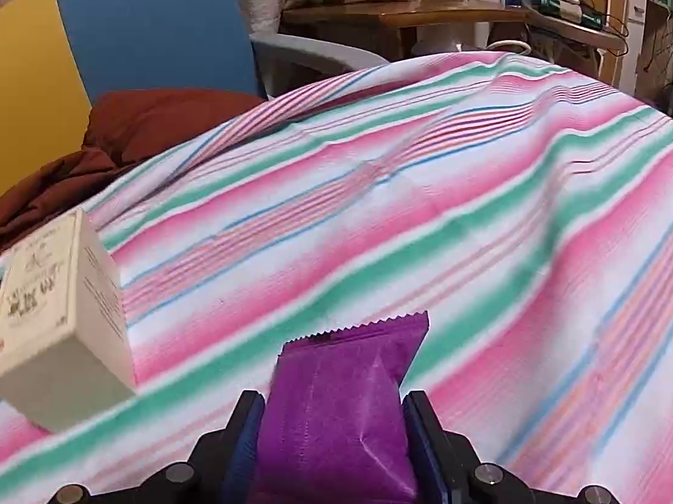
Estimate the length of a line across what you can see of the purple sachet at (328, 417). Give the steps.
True size ≈ 4.0 cm
Opposite edges: (263, 415), (402, 420)
Size in pixels = √((402 - 263)² + (420 - 415)²) = 139 px
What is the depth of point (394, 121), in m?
0.267
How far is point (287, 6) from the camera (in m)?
0.840
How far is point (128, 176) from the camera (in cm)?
26.0
